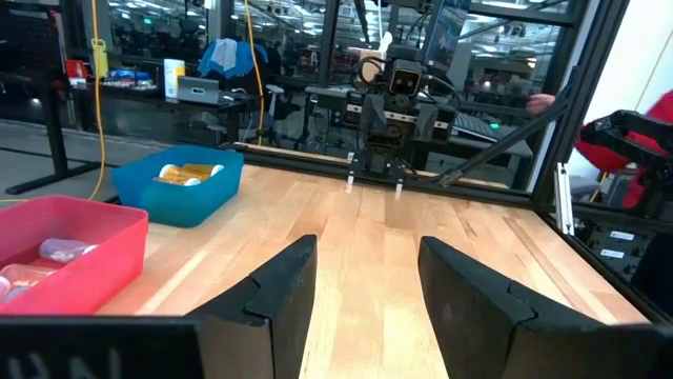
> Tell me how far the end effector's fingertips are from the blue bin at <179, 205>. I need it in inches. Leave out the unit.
17
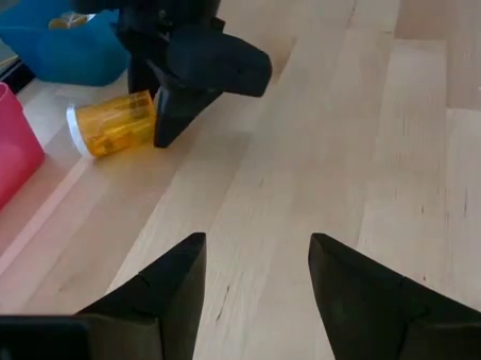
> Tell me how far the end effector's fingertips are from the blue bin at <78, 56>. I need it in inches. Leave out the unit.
13
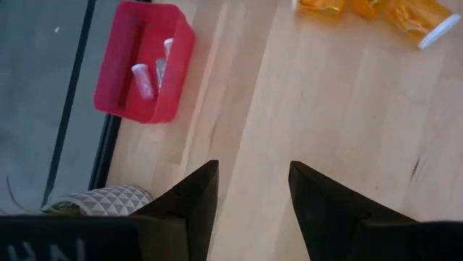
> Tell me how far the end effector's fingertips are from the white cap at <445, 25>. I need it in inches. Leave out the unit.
13
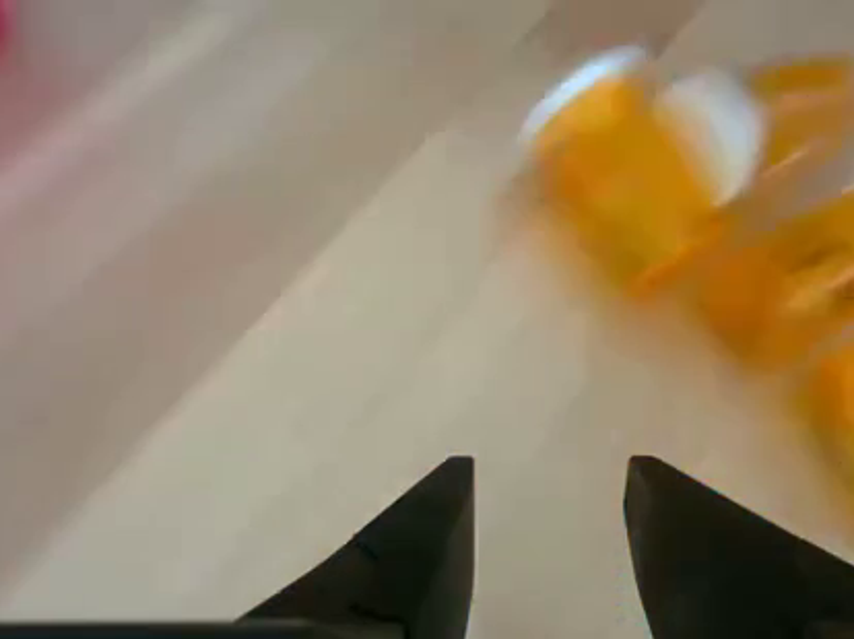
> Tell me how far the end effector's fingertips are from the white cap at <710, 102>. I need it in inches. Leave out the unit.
6
